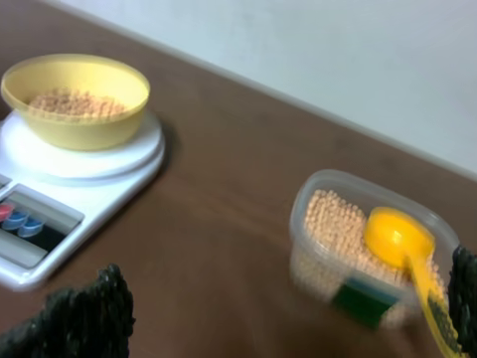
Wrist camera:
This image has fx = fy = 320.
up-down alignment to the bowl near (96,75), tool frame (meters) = 0.03 up
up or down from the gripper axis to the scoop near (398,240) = down
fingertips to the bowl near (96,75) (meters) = 0.35
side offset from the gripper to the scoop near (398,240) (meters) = 0.11 to the right
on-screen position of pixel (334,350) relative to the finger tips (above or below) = below
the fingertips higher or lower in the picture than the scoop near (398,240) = lower
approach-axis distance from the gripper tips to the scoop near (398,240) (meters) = 0.19
